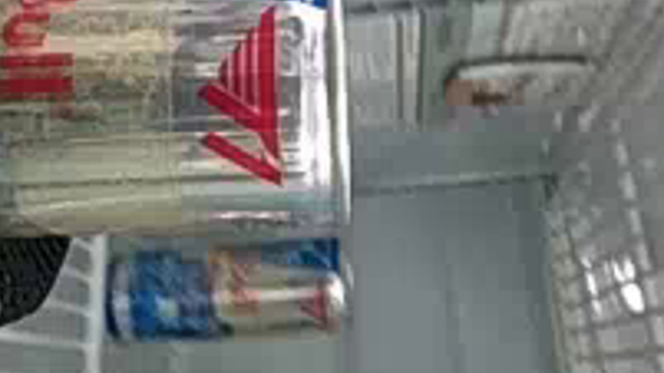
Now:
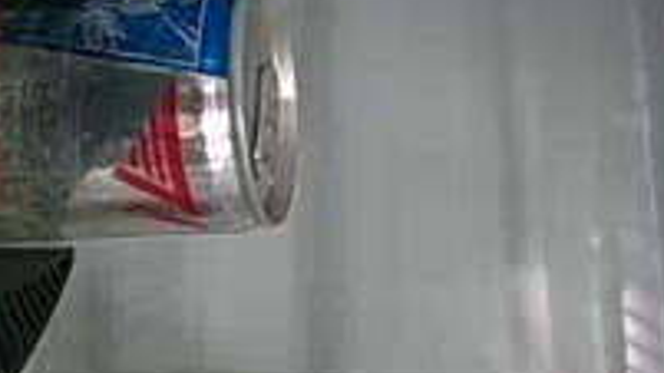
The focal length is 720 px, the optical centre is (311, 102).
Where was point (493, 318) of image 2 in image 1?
out of view
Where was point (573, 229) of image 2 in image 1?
out of view
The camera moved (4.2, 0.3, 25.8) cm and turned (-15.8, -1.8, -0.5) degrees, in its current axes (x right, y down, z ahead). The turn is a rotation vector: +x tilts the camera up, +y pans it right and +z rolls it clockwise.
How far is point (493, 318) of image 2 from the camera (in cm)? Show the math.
Match in image 1: out of view, so can't triangulate
Estimated depth ≈ 27.9 cm
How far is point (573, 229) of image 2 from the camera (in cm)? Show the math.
Match in image 1: out of view, so can't triangulate
Estimated depth ≈ 27.7 cm
